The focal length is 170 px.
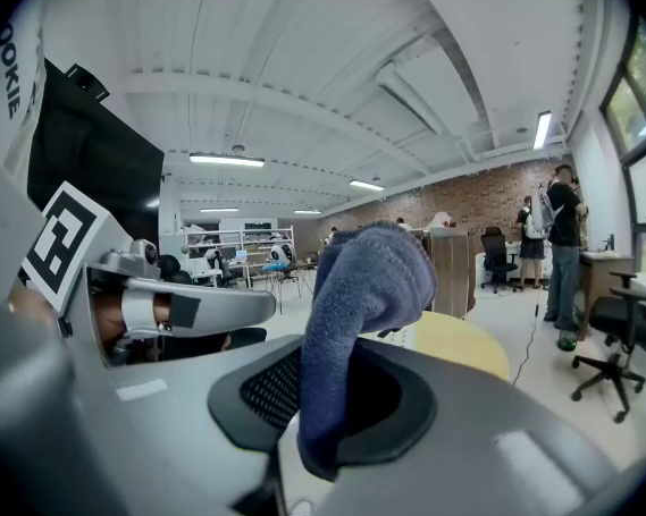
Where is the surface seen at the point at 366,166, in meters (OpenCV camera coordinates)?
(1.015, -2.175, 3.664)

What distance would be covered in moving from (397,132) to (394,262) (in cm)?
338.9

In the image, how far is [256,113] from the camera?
1.829 metres

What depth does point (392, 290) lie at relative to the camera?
81 millimetres

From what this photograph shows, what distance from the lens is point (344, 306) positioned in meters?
0.076

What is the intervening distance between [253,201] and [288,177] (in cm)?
172.6

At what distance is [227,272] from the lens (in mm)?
3914

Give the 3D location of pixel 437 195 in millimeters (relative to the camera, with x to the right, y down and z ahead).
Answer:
(2857, -1546, 3618)

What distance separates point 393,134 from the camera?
2449mm

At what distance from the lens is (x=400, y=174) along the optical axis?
402.8 cm

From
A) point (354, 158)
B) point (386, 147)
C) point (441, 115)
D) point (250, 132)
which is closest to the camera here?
point (441, 115)

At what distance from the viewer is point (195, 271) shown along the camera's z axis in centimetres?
228.3

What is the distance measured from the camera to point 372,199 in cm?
516.7

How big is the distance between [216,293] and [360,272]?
3.68 inches

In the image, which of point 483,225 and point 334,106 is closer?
point 334,106

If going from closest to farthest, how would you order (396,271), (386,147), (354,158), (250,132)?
(396,271) → (250,132) → (386,147) → (354,158)

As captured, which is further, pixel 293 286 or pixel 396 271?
pixel 293 286

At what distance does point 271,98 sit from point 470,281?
3006mm

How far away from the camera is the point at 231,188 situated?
4.150 m

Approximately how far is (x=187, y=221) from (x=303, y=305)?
15.680ft

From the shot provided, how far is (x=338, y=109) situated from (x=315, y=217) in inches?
151.06

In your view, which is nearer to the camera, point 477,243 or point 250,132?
point 250,132

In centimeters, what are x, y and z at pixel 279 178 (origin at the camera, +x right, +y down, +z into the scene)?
(-111.3, -202.9, 406.5)
